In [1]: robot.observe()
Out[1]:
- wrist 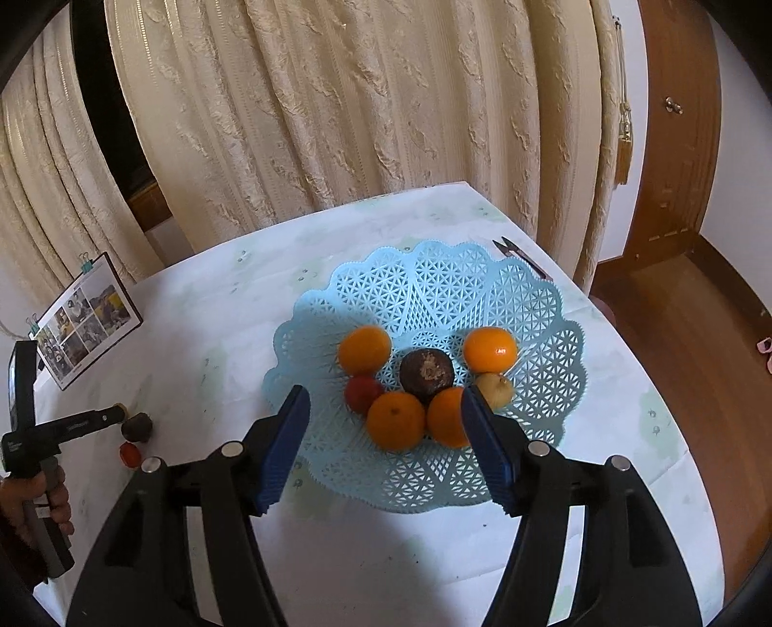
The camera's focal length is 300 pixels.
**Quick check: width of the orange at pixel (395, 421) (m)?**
0.038m

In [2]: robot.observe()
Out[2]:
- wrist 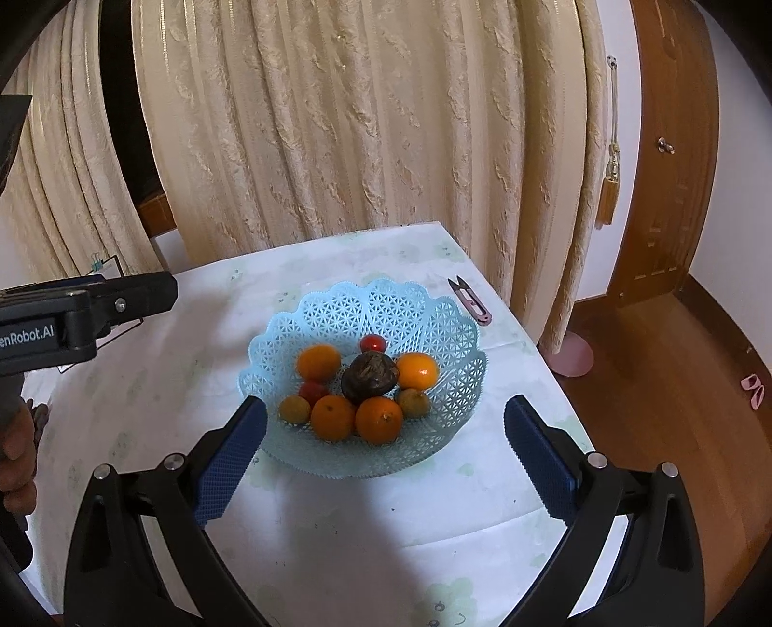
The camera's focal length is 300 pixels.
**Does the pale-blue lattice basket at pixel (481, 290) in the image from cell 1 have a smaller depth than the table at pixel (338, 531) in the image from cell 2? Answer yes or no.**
no

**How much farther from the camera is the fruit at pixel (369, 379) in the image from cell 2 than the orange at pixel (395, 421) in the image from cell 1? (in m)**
0.062m

